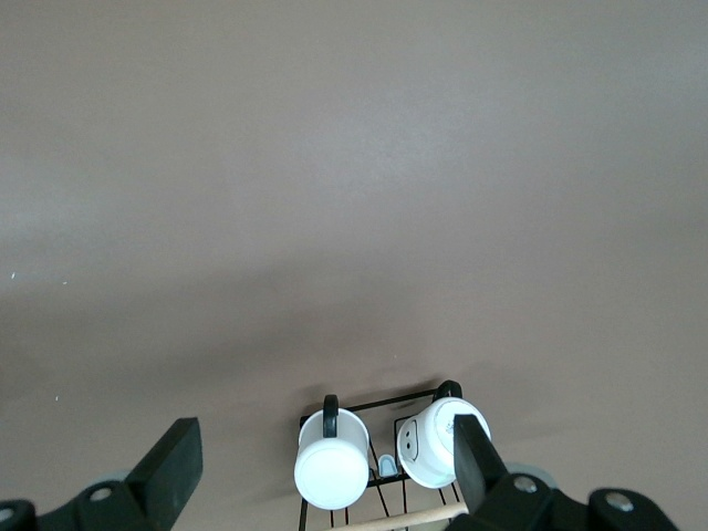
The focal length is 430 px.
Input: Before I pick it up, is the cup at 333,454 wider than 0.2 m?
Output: no
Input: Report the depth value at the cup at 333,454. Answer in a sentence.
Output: The camera sees the cup at 333,454 at a depth of 0.484 m.
